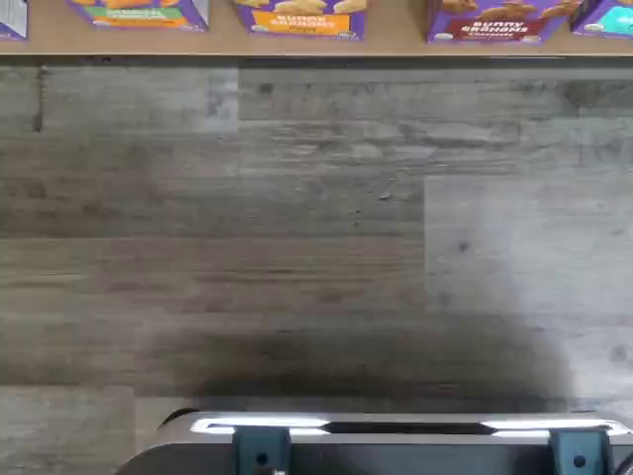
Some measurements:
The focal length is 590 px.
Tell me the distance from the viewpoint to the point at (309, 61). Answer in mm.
about 795 millimetres
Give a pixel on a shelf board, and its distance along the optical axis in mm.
(396, 42), 724 millimetres
